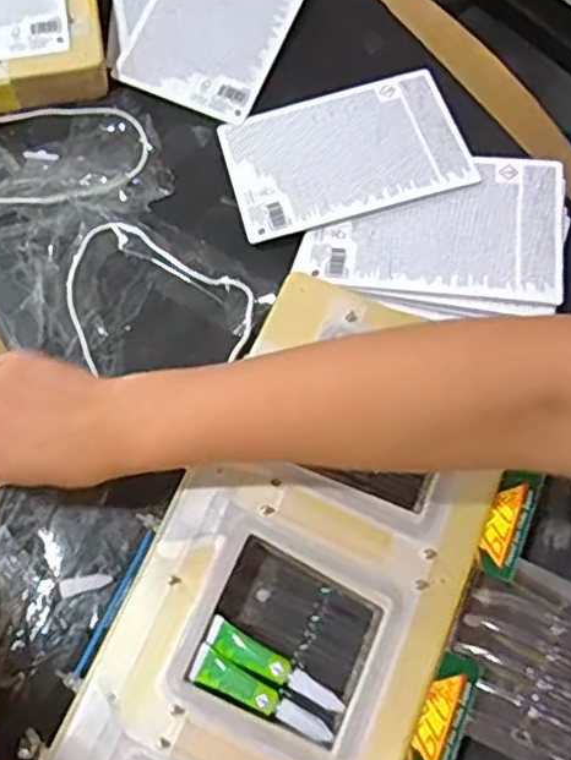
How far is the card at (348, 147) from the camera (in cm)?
57.1
